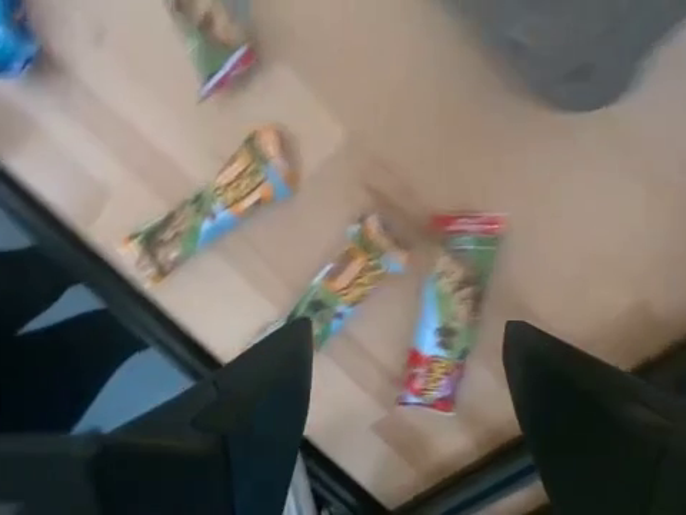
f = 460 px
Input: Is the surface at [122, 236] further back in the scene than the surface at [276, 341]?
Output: Yes
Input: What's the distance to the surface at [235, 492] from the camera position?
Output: 6.2 cm
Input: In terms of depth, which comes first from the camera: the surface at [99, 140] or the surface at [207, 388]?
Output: The surface at [207, 388]
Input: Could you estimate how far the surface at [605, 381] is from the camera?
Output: 6.8 cm
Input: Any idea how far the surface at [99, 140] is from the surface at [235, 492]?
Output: 29.7 cm
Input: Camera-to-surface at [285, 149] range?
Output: 26.9 cm
